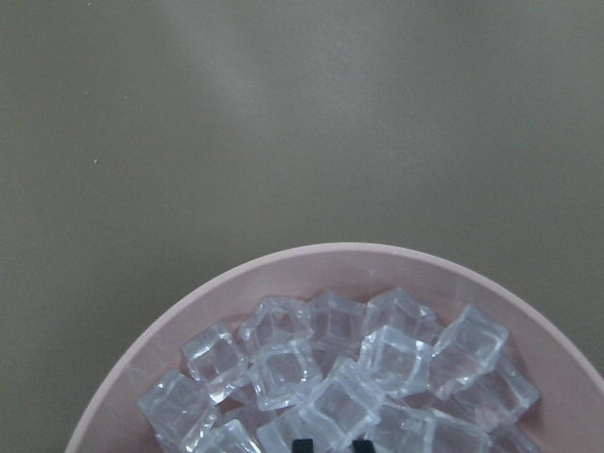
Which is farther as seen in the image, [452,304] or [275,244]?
[275,244]

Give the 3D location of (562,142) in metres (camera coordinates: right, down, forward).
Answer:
(0.179, -0.059, 0.302)

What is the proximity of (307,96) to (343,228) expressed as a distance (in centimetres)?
10.4

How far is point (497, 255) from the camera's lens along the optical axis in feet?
0.898

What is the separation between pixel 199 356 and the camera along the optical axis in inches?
7.04

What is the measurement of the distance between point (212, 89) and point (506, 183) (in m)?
0.214

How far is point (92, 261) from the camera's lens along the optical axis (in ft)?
0.891

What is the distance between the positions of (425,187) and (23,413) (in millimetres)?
273

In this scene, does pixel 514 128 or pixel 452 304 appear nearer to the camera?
pixel 452 304

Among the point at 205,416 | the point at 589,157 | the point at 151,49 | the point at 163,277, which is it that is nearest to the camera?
the point at 205,416

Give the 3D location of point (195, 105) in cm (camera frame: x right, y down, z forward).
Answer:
(-7.6, -8.8, 31.2)

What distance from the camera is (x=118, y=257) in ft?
0.895

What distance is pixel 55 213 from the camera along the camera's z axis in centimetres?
28.3

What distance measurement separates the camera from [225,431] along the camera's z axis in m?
0.174

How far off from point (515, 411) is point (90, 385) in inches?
8.56

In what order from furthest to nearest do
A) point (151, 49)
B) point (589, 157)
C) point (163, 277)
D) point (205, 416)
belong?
point (151, 49)
point (589, 157)
point (163, 277)
point (205, 416)

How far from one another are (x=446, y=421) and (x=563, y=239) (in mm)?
164

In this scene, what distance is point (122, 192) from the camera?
0.288 m

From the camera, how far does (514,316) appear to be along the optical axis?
0.577 feet

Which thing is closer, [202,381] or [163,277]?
[202,381]

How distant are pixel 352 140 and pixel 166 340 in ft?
0.630

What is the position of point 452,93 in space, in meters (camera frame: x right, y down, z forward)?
(0.108, -0.097, 0.316)

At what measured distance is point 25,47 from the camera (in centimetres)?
33.0
